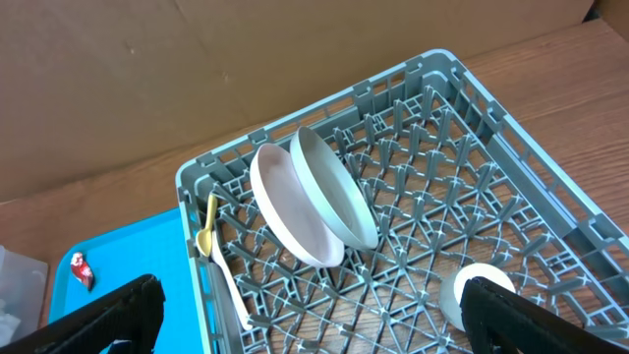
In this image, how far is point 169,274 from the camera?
1.816ft

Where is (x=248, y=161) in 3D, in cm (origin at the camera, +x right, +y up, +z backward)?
(-11.3, 2.4, -57.0)

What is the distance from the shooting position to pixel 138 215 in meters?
0.63

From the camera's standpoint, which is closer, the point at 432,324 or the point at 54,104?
the point at 432,324

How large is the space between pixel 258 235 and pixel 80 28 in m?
0.40

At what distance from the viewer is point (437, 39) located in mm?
571

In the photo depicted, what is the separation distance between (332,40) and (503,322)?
1.726ft

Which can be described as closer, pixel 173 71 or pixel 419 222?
pixel 419 222

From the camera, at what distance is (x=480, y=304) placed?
85 millimetres

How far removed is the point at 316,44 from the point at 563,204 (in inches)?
16.70

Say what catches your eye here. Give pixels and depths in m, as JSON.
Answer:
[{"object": "cardboard wall", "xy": [197, 68], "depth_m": 0.529}, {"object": "white plate", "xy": [290, 212], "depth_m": 0.387}, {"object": "white cup", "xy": [451, 296], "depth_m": 0.344}, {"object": "grey plate", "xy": [338, 187], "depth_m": 0.464}, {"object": "grey rack", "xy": [431, 197], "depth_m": 0.489}]

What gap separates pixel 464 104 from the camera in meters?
0.52

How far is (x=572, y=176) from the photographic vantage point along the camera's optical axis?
473 mm

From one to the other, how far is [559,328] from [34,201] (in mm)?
952

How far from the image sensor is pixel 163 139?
661mm

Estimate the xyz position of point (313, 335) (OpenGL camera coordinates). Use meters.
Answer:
(0.002, -0.226, -0.448)

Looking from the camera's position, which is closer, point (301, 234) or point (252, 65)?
point (301, 234)

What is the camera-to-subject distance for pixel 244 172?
58.5cm
